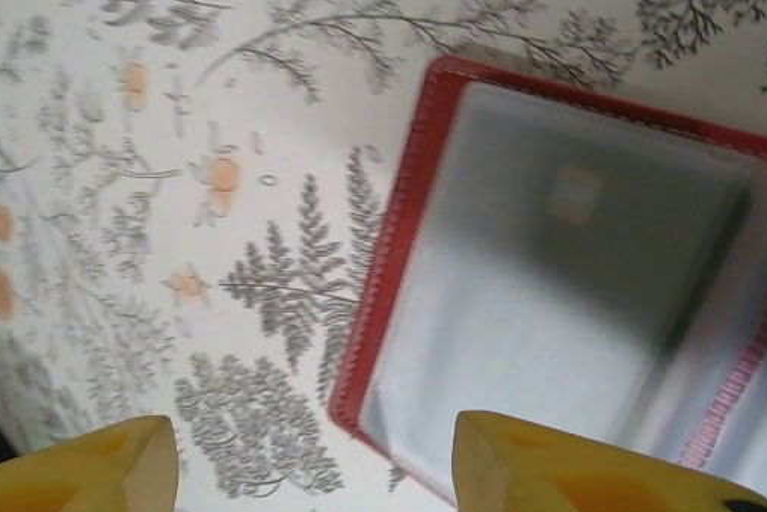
Relative to the jaws, the side-to-side position of the red card holder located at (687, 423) is 7 centimeters to the right.
The estimated depth of the red card holder from the camera is 12 centimeters.
